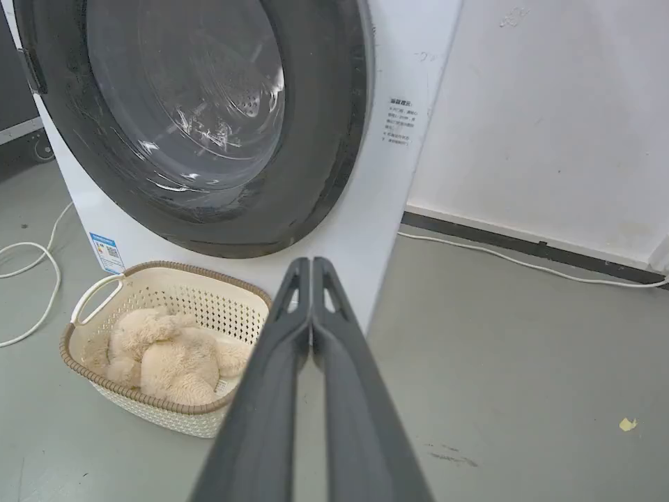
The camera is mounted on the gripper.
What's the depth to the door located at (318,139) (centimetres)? 35 cm
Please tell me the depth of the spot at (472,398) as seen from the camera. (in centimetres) 65 cm
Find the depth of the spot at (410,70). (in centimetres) 33 cm
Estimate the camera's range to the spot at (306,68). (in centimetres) 33 cm
